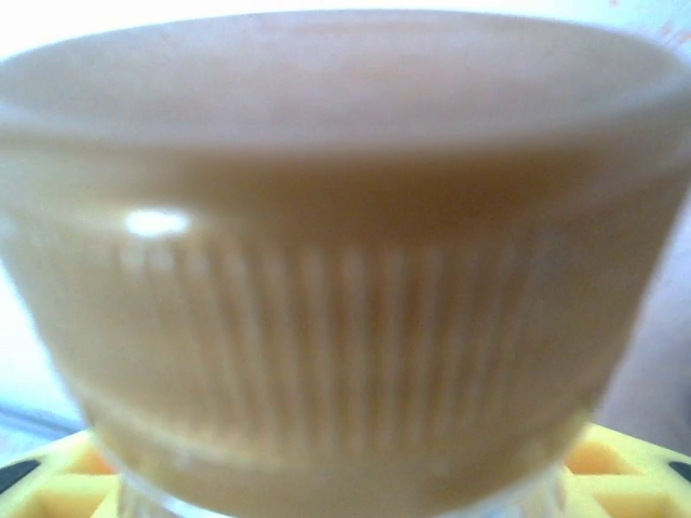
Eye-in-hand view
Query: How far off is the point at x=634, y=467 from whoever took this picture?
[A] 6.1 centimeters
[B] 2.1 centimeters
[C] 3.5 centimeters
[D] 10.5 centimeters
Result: [A]
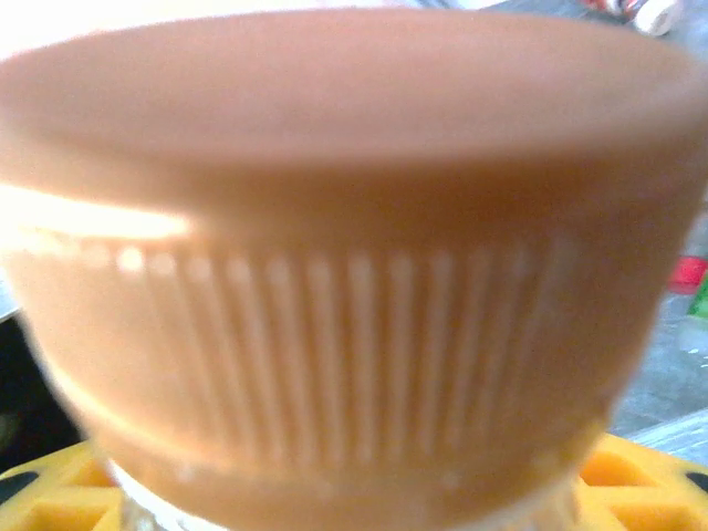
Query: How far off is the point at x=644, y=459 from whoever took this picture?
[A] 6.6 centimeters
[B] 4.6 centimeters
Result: [A]
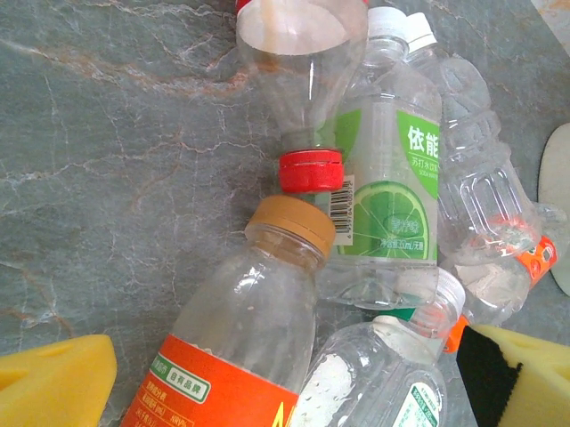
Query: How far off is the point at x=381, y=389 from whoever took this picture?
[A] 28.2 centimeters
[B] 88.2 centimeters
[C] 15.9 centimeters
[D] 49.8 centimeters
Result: [C]
